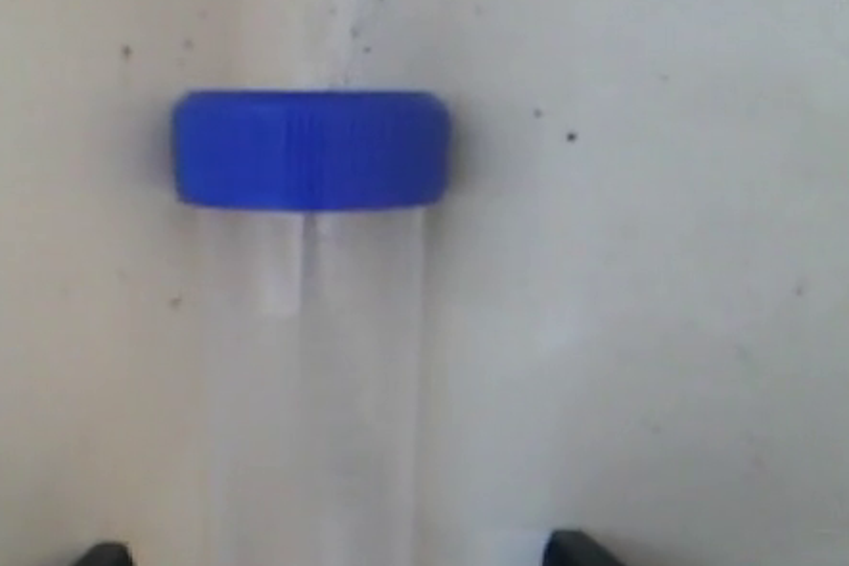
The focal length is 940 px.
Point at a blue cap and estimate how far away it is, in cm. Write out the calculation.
Position in the image: (253, 152)
Endpoints: (175, 152), (447, 152)
Span in the image = 447 - 175 = 272 px
Actual span ≈ 3.1 cm
Distance from the camera = focal length · actual span / span in the image = 940 · 3.1 / 272 = 10.7 cm
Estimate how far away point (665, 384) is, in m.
0.105
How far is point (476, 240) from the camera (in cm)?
11.3
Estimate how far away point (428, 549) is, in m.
0.124
